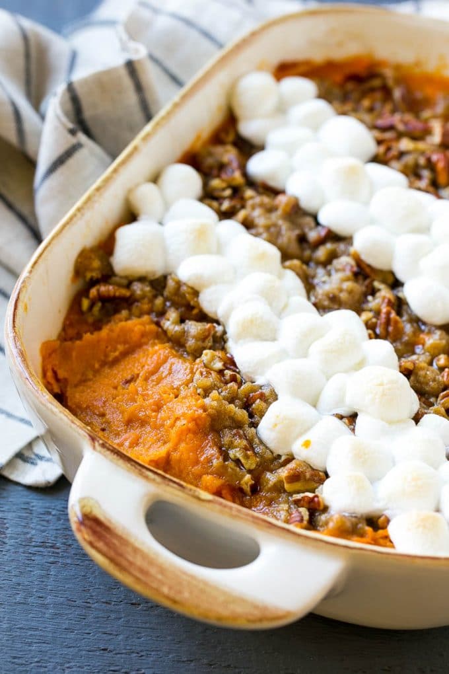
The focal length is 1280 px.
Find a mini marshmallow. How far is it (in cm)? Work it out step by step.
Location: (358, 458)
Opposite edges: (329, 453), (392, 462)
Apparent size = sqrt((392 - 329)^2 + (462 - 453)^2) = 64 px
Real size ≈ 1.6 cm
Depth = focal length * real size / apparent size = 1280 * 1.6 / 64 = 32.0 cm
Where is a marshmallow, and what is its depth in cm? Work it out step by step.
Location: (381, 394)
Opposite edges: (348, 382), (418, 406)
Apparent size = sqrt((418 - 348)^2 + (406 - 382)^2) = 74 px
Real size ≈ 1.9 cm
Depth = focal length * real size / apparent size = 1280 * 1.9 / 74 = 32.9 cm
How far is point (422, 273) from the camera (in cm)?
36.2
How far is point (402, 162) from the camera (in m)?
0.41
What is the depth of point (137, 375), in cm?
33.6
